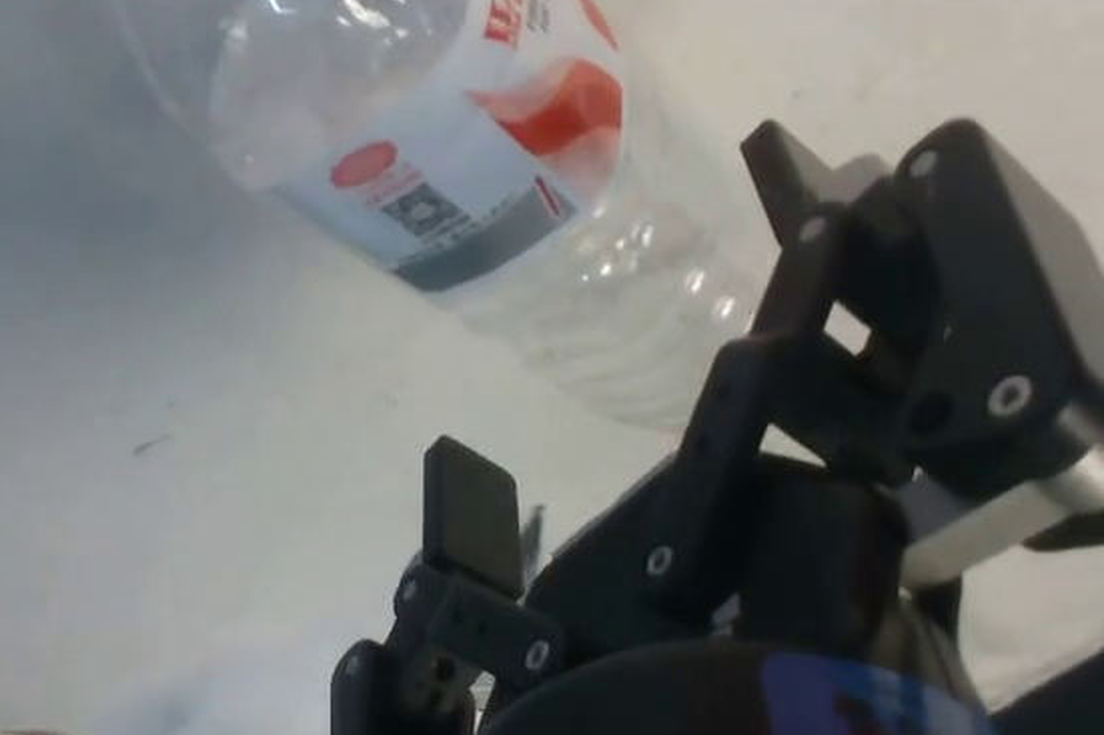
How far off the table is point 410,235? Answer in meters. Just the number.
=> 0.061
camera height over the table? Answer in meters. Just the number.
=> 0.213
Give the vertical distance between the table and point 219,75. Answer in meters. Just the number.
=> 0.054
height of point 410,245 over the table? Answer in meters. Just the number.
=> 0.061
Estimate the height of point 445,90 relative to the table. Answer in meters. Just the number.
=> 0.059
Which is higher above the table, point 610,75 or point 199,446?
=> point 610,75
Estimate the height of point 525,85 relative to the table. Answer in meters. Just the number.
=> 0.056
